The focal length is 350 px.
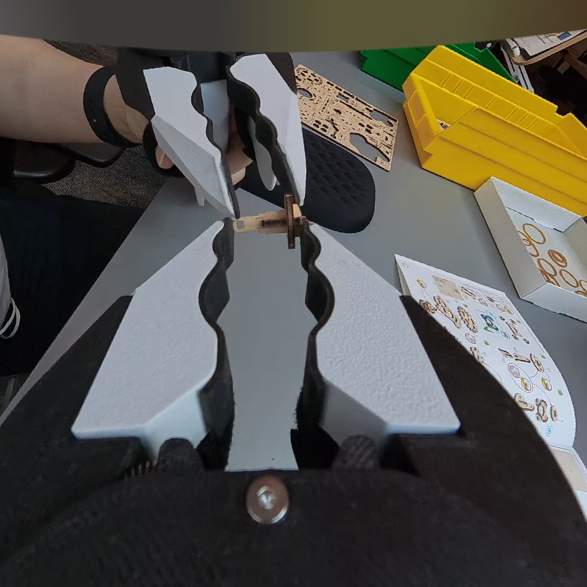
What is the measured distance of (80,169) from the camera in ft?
3.65

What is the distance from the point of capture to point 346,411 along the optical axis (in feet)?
0.24

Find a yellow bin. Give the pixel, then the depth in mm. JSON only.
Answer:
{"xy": [514, 131], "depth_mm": 436}

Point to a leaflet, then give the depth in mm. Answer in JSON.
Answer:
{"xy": [491, 342], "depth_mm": 324}

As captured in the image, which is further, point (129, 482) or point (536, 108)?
point (536, 108)

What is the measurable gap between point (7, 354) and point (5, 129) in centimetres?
20.1

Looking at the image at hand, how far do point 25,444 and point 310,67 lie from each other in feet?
2.09

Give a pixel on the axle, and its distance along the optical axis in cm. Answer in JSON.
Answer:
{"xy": [262, 223], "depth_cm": 14.7}

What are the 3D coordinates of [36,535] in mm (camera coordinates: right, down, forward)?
(-34, 31, 49)

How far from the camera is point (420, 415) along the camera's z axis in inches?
2.74

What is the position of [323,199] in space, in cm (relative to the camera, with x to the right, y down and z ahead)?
(2.7, -9.1, 32.9)

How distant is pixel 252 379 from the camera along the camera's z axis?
231 millimetres

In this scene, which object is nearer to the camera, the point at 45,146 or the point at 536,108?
the point at 45,146

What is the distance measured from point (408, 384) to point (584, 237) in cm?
61.2

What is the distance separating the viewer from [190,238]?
26.6 centimetres

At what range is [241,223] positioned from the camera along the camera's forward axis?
146mm

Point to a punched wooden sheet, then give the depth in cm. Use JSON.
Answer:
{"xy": [344, 113], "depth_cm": 48.8}

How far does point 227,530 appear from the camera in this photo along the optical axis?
5.1cm

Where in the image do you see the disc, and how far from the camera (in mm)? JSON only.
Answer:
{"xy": [292, 222], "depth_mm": 140}

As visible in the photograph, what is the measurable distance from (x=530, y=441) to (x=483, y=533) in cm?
2.2

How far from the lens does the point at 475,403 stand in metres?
0.07

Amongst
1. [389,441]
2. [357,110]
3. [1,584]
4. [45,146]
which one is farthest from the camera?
[357,110]
